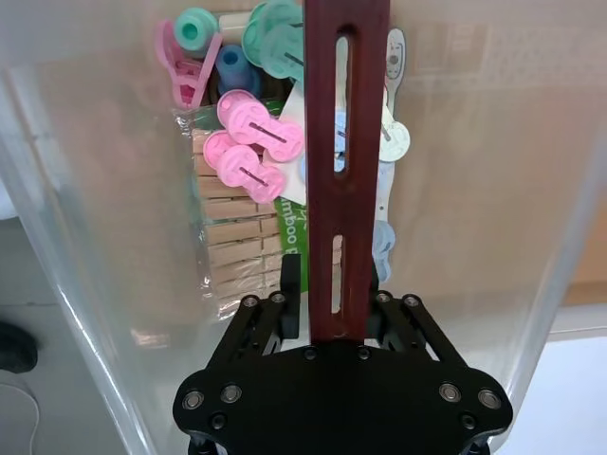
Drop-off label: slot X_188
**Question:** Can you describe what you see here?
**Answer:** I'm looking down into a clear bin with a pile of pastel pink, green and blue plastic items and a packet of light wooden pieces. A dark red bar with slots stands out in front of them, held by my black gripper. Part of a grey surface and a dark object can be seen outside the bin on the left.

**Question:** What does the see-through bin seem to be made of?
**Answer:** Clear plastic

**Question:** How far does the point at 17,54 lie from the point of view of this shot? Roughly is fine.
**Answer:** Estimated at 22cm.

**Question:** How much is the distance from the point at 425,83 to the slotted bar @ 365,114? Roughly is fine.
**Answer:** Straight line: 18cm.

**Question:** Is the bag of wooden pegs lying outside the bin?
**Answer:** No, the wooden pegs in their clear packaging are inside the bin.

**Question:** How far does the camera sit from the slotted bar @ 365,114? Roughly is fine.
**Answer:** 11cm, roughly.

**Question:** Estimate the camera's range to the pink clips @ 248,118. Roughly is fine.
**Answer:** Around 21cm.

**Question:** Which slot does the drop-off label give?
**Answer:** The label gives slot X_188.

